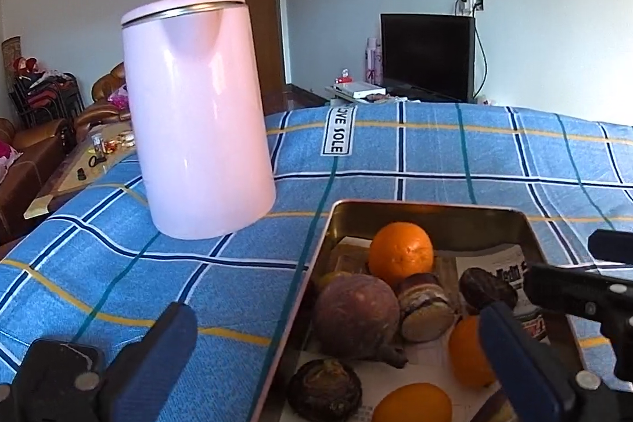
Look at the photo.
1. If you stood in front of the camera looking at it, would the TV be on your left?
a. yes
b. no
a. yes
2. Sliding the tall pink kettle away from the TV? Push it right or left, as the camera sees it?
a. right
b. left
b. left
3. If a line-scan sensor read this frame column by column starting from the right edge, which would it capture first, the tall pink kettle or the purple-brown round fruit at <356, 317>?
a. the tall pink kettle
b. the purple-brown round fruit
b. the purple-brown round fruit
4. If a label said the tall pink kettle is longer than the purple-brown round fruit at <356, 317>, would the label be inaccurate?
a. yes
b. no
b. no
5. Someone mistakenly called the smaller of these two the bigger one. Which did they call bigger, the tall pink kettle or the purple-brown round fruit at <356, 317>?
a. the purple-brown round fruit
b. the tall pink kettle
a. the purple-brown round fruit
